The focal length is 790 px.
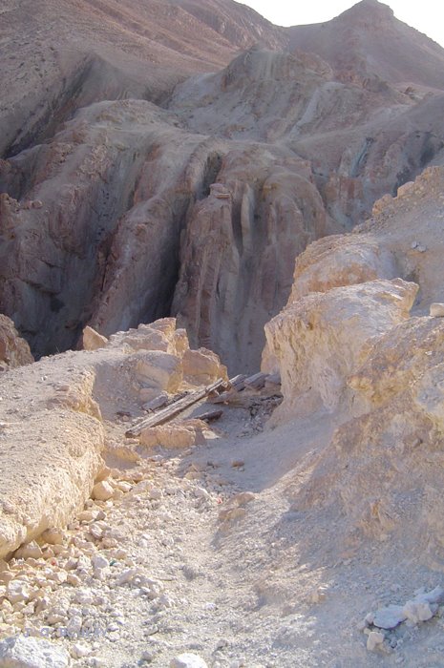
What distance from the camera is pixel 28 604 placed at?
407cm

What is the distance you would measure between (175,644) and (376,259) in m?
6.89

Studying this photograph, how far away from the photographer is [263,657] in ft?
10.6

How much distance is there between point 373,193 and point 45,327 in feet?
37.3

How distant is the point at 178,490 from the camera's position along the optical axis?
5.93 m

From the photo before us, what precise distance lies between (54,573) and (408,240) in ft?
22.9

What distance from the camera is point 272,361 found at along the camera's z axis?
10.5 meters

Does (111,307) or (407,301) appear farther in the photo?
(111,307)

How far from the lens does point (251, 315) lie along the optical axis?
20.7 metres

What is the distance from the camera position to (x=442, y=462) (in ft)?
12.5

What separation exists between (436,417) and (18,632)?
228cm

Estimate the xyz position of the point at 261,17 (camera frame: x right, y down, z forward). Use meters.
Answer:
(2.90, -23.42, 58.22)

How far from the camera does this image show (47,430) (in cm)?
588

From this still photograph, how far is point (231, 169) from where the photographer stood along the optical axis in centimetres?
2250

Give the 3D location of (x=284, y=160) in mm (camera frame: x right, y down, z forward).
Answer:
(1910, -5334, 24219)

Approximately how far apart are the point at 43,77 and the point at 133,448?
27.1m

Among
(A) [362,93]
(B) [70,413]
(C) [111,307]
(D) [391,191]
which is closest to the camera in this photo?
(B) [70,413]

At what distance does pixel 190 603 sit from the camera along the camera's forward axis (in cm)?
398

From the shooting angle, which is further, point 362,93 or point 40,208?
point 362,93

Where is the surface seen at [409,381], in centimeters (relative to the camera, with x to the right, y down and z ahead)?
(108, 27, 455)

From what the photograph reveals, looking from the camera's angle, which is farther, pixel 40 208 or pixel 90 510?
pixel 40 208

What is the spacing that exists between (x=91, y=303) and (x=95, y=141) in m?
5.94

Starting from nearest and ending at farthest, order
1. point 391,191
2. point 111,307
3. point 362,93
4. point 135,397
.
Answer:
point 135,397 → point 111,307 → point 391,191 → point 362,93
